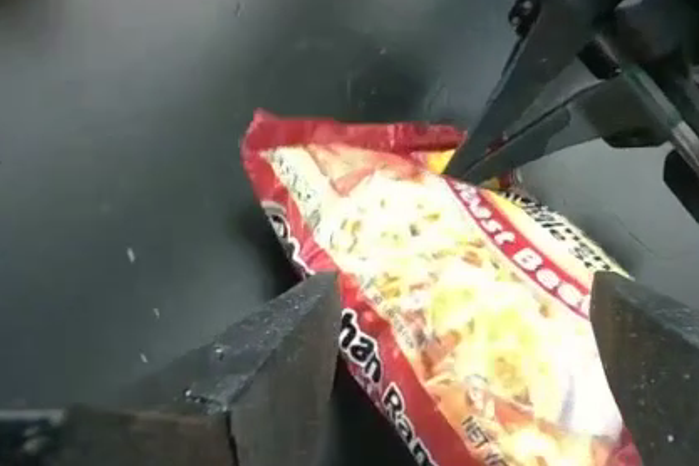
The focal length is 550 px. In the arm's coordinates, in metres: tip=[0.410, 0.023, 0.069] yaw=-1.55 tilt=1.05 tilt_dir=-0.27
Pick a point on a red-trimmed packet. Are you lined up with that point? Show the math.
Red-trimmed packet: at (468, 269)
Going straight down, the gripper lands at: (412, 340)
Offset right in the picture ≈ 0.014 m
Offset up in the picture ≈ 0.021 m
Picture right, in the arm's axes = (cos(yaw), sin(yaw)) = (cos(-1.55), sin(-1.55)) = (0.021, -1.000)
Picture up, in the arm's axes = (-sin(yaw), cos(yaw)) = (1.000, 0.021)
Move = offset right · picture right + offset up · picture up = 0.014 · (0.021, -1.000) + 0.021 · (1.000, 0.021) = (0.021, -0.014) m
Target = tip + move = (0.410, 0.023) + (0.021, -0.014) = (0.431, 0.009) m
Length of the move = √(0.021² + (-0.014)²) = 0.025 m
Lined up (within 0.02 m)? 0.025 ≥ 0.02, so no
